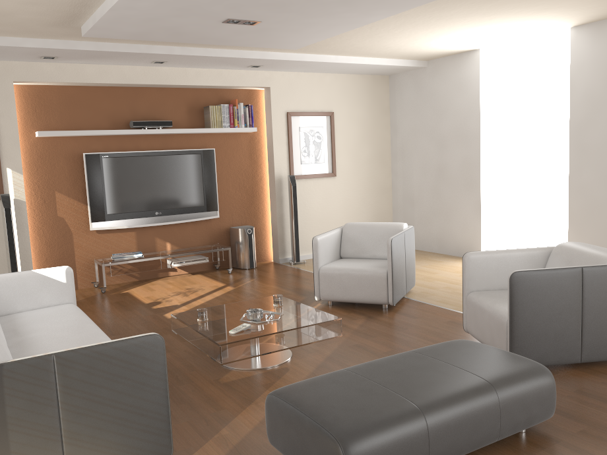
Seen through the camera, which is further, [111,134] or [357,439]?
[111,134]

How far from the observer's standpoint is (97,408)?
2461mm

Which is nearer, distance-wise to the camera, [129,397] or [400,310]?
[129,397]

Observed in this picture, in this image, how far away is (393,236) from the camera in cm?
521

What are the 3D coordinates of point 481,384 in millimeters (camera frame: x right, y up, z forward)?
(814, -718, 2669)

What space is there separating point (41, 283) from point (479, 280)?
322cm

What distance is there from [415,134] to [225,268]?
3.22 meters

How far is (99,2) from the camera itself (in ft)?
14.1

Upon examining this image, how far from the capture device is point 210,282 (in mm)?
6790

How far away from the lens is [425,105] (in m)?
7.96

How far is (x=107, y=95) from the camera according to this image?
674cm

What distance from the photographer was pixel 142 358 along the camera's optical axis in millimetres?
2549

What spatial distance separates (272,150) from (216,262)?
5.38ft

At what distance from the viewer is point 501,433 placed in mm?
2673

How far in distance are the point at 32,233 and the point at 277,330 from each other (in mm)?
3932

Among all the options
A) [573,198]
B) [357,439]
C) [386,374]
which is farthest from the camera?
[573,198]

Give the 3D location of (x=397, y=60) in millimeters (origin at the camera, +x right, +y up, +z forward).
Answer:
(1214, 2151, 7581)

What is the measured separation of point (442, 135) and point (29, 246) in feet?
17.0

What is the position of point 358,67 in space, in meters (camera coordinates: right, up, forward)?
(0.71, 2.07, 7.59)

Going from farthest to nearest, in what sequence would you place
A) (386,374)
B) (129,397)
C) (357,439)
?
1. (386,374)
2. (129,397)
3. (357,439)

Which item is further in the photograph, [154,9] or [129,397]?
[154,9]

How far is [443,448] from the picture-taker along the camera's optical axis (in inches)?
97.6

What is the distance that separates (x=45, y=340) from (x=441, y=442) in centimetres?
238
